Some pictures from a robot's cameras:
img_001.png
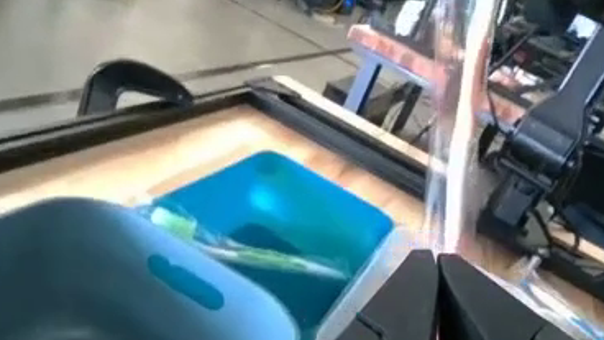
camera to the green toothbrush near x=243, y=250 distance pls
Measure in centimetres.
I'd say 35.9 centimeters.
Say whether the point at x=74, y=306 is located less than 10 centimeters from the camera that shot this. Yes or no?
No.
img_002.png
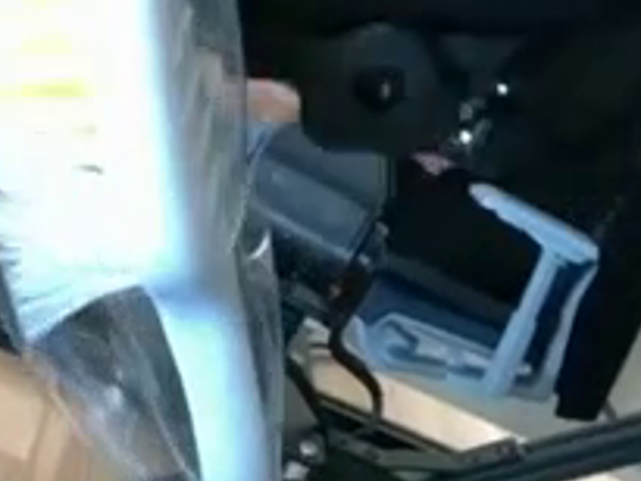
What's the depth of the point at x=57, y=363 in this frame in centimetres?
Somewhere near 7.9 centimeters.
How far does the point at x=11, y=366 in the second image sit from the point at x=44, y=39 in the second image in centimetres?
It comes to 47.7 centimeters.
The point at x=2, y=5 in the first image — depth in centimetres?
The depth is 322.1 centimeters.
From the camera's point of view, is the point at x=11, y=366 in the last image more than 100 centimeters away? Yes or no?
No.
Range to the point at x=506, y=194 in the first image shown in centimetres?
Its depth is about 61.8 centimeters.
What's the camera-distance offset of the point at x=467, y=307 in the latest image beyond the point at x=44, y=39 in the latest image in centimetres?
By about 212.1 centimeters.
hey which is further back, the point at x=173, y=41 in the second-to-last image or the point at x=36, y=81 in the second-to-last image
I think the point at x=173, y=41 in the second-to-last image.
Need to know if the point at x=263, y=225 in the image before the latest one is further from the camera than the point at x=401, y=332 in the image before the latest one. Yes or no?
Yes.
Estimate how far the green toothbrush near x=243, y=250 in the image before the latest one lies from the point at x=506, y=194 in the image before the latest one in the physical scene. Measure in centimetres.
They're about 38.7 centimeters apart.
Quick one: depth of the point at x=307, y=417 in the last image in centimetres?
About 58.7 centimeters.
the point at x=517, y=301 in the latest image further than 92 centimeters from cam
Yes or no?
Yes.
